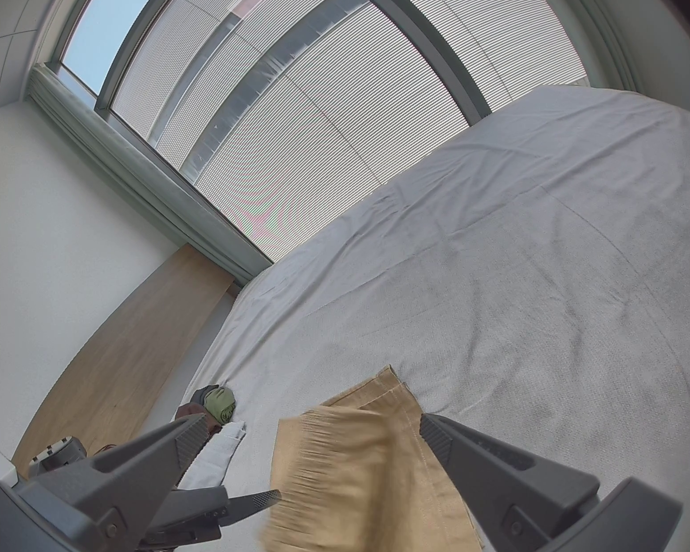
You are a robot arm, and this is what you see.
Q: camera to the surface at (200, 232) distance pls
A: Its depth is about 116.1 cm.
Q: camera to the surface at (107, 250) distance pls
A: Its depth is about 83.4 cm.
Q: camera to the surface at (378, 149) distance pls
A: Its depth is about 106.0 cm.
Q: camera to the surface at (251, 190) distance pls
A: Its depth is about 117.9 cm.
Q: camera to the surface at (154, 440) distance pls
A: Its depth is about 4.7 cm.
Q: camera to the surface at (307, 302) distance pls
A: Its depth is about 63.4 cm.
